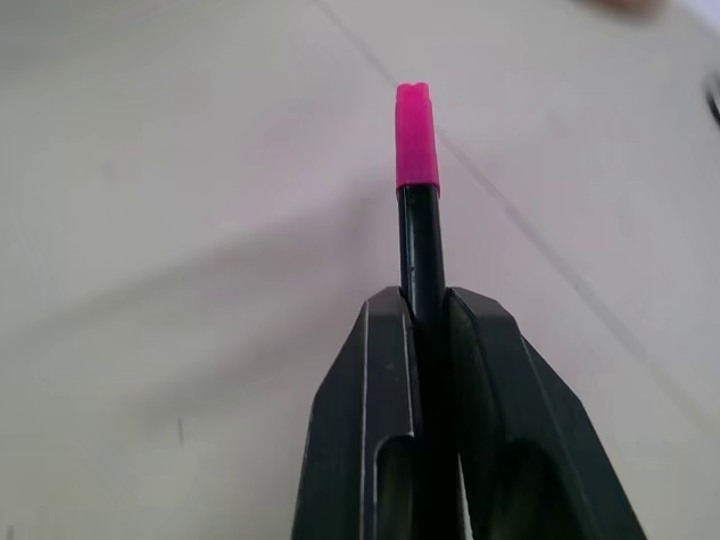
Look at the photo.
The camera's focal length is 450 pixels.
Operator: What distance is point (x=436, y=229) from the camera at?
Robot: Around 10.0 cm.
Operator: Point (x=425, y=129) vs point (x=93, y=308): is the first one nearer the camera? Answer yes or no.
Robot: yes
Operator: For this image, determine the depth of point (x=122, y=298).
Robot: It's 14.7 cm away.
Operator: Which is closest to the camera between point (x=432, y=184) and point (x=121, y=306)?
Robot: Point (x=432, y=184) is nearer the lens.
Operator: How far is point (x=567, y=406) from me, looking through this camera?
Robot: I'd say 6.1 cm.
